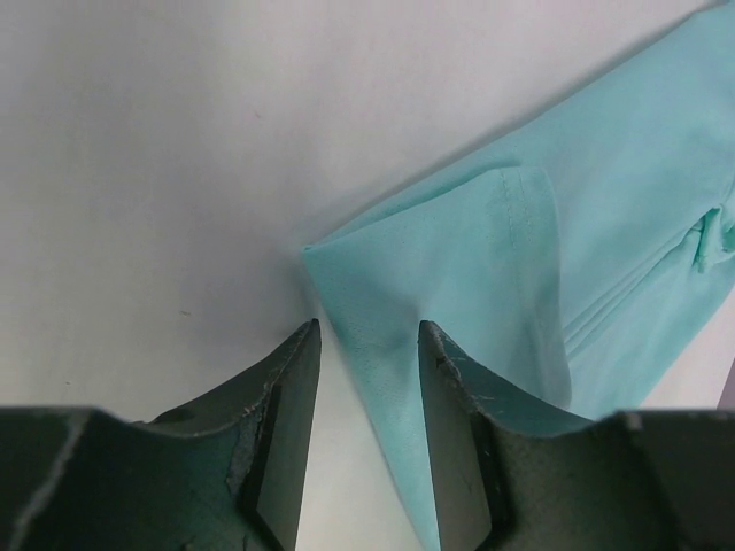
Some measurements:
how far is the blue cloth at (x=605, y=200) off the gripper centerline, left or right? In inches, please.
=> 4.8 in right
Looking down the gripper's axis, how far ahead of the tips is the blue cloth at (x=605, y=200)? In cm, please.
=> 8.7 cm
